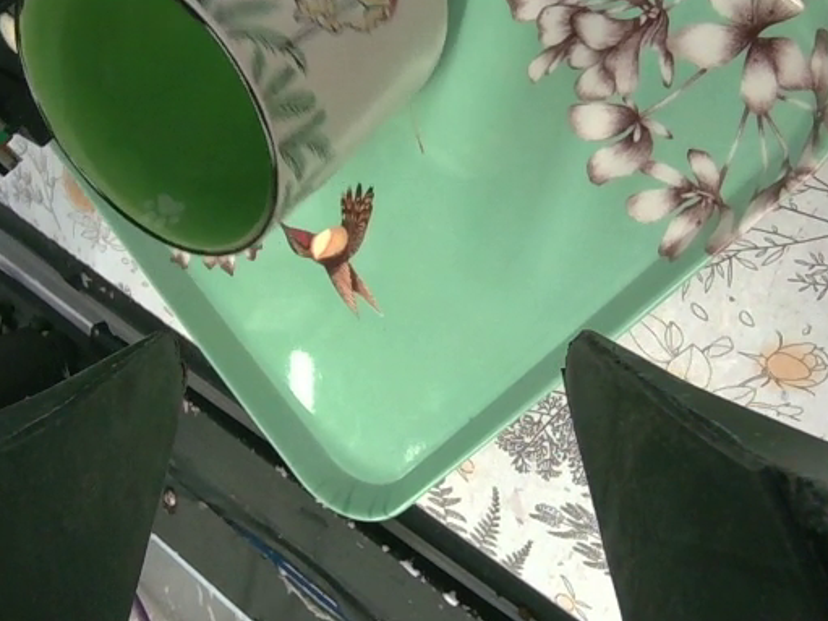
Is it false that the mug sits right of the photo's centre? Answer: Yes
Which side border of the image, left or right, has more space between it and the mug? Answer: Right
